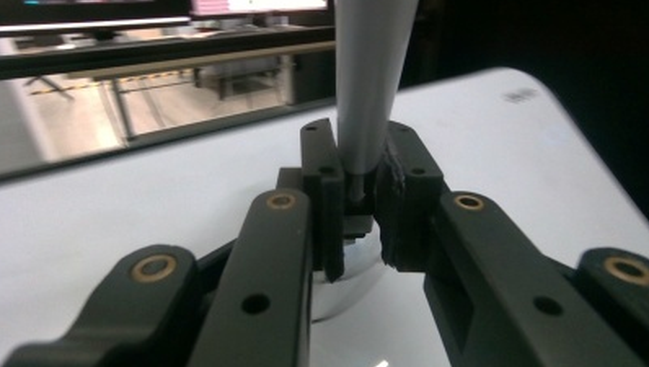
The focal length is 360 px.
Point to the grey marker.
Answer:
[369, 79]

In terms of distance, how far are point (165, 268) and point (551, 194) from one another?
180 millimetres

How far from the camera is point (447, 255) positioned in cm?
7.6

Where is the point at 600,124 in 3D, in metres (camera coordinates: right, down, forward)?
(0.676, -0.144, 0.845)

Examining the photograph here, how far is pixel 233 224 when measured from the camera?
109 mm

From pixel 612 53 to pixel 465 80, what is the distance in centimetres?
88.4

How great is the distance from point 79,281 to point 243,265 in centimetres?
5.6

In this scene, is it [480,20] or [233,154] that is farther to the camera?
[480,20]

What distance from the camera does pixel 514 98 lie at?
199mm

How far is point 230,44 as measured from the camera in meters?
0.973

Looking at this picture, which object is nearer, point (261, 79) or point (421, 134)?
point (421, 134)

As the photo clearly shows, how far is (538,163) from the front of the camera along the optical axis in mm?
181

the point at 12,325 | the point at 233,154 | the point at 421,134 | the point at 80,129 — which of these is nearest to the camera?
the point at 12,325

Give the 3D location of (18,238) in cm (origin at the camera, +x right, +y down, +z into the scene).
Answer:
(-7.5, 1.4, 8.8)

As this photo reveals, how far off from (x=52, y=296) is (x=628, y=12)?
107.4 cm

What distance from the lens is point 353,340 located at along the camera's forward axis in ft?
0.352

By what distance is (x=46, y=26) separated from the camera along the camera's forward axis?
1.147 m

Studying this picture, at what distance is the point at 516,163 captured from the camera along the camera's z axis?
0.569 ft
